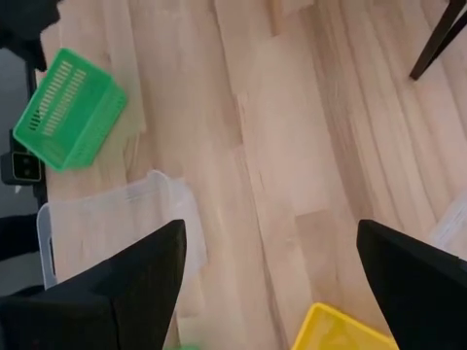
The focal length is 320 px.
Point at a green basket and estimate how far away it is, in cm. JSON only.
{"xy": [77, 103], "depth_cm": 50.2}
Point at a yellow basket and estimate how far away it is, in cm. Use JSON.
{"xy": [332, 332], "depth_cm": 36.7}
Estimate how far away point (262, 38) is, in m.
0.43
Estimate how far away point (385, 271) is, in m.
0.09
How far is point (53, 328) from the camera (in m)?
0.04
